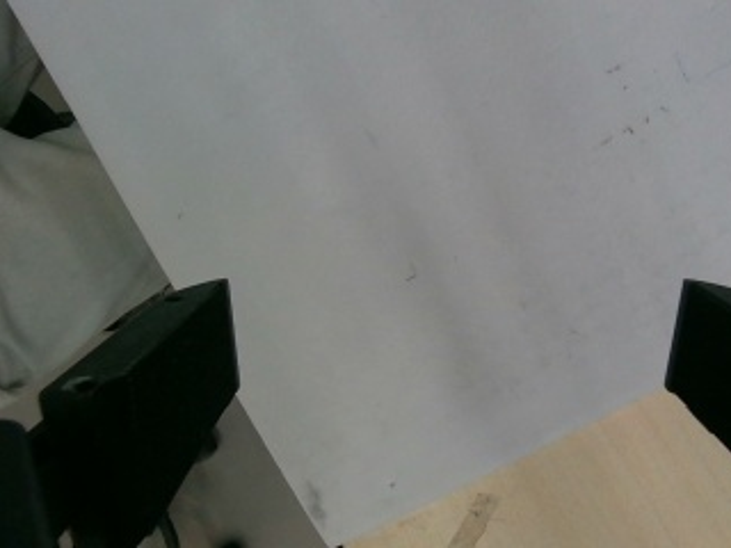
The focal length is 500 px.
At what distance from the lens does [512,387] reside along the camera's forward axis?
0.232 metres

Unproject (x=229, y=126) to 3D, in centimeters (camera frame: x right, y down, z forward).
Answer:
(-6.0, -6.6, 22.8)

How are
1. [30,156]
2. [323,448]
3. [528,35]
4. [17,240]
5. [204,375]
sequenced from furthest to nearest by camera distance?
[30,156] > [17,240] > [323,448] > [528,35] > [204,375]

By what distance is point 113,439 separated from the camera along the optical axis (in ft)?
0.213

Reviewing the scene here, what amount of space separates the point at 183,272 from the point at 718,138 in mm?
253

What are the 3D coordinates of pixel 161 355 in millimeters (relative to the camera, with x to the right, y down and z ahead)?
(-30, 12, 75)

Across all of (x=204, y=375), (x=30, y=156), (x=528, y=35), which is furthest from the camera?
(x=30, y=156)

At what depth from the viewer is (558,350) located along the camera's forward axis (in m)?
0.229

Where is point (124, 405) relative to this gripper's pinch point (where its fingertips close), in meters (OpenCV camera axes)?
(-0.049, 0.011, -0.044)

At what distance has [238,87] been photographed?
0.740 ft

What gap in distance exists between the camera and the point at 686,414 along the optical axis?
0.805 ft

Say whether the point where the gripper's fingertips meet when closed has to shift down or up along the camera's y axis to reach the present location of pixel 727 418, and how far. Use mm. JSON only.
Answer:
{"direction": "down", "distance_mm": 19}

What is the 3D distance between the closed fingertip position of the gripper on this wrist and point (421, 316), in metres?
0.121

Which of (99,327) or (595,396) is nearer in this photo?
(595,396)

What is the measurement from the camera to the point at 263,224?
23.2 cm

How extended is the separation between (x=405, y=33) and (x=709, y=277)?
0.179 meters

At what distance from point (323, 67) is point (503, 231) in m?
0.109

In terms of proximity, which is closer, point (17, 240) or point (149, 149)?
point (149, 149)

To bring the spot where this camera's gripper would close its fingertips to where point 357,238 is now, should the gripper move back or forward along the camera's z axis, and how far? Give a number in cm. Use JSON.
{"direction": "forward", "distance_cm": 11.8}

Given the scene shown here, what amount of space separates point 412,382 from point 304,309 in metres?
0.061

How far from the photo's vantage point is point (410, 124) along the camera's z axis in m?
0.222

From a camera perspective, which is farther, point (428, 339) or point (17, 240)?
point (17, 240)

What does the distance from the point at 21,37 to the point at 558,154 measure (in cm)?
42.6

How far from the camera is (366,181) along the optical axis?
0.741 ft

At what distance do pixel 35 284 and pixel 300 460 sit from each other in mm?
249

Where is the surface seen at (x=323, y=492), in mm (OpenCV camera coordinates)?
(-20, 107, 245)

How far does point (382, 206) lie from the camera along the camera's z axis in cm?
22.7
